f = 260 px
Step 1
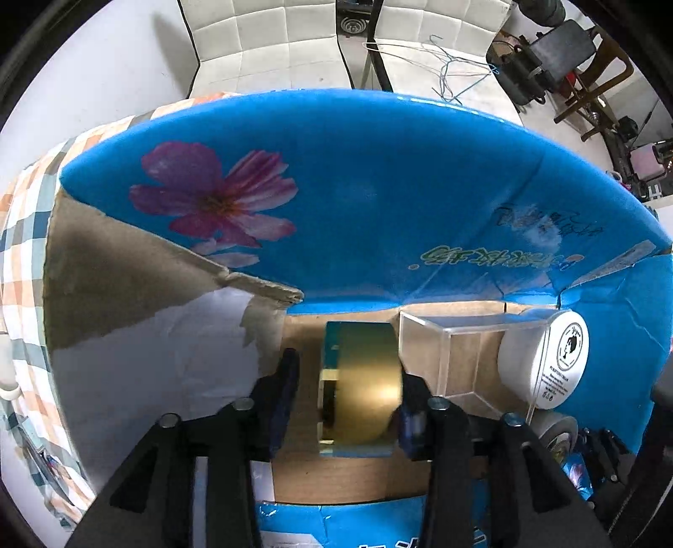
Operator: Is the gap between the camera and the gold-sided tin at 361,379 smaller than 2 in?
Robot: no
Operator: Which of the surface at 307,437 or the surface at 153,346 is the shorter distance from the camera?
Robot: The surface at 153,346 is closest.
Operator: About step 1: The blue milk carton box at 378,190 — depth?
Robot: It's 2.4 in away.
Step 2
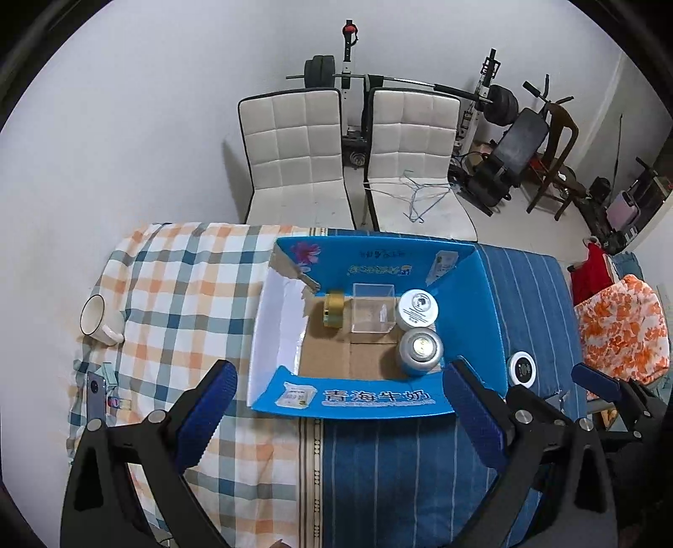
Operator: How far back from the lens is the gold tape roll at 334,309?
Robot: I'd say 14.9 in.
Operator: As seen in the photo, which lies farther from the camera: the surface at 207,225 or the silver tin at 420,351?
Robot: That's the surface at 207,225.
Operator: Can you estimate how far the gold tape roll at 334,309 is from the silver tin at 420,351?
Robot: roughly 5.6 in
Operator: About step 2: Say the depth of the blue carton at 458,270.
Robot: Roughly 15.9 in.
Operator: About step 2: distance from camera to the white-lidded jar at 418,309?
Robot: It's about 15.8 in away.
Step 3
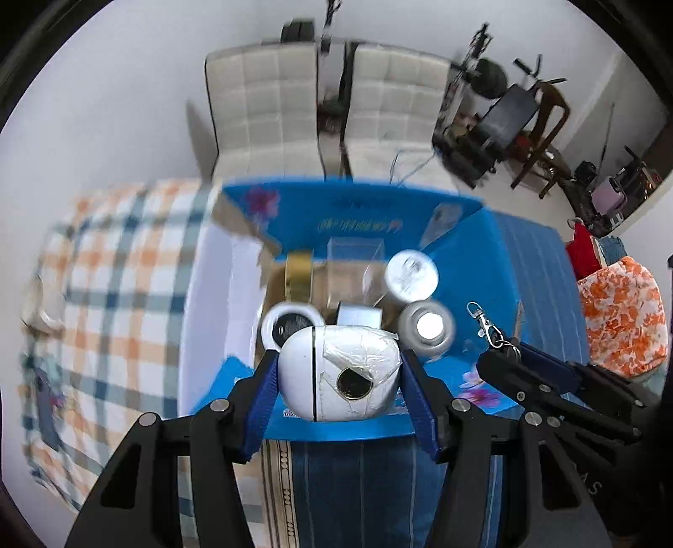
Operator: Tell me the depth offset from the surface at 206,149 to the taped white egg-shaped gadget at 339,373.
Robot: That's about -34.4 in.
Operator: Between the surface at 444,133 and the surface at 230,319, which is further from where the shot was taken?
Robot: That would be the surface at 444,133.
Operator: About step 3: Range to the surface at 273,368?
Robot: About 4.2 in from the camera.
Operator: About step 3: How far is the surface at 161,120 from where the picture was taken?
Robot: Approximately 23.3 in.
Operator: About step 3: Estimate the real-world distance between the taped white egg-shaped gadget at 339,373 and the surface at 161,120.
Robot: Close to 38.9 in.
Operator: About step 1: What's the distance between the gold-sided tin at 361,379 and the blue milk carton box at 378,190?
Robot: About 2.5 in.
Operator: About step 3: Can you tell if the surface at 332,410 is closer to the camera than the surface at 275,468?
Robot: yes
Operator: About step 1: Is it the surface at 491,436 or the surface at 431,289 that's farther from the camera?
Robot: The surface at 431,289 sits farther back.
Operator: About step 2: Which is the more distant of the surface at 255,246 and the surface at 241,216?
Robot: The surface at 241,216, by depth.
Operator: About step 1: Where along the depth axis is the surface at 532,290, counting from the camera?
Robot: The camera is 5.7 in from the surface at 532,290.
